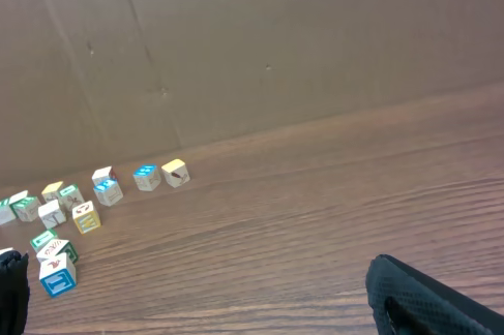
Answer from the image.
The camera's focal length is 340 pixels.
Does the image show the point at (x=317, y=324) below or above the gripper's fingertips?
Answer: Below.
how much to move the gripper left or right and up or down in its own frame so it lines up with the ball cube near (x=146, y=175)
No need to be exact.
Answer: 10 cm to the left, then 19 cm down.
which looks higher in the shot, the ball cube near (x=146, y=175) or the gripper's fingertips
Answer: The ball cube near (x=146, y=175).
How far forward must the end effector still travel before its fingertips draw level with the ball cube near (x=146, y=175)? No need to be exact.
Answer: 39 cm.
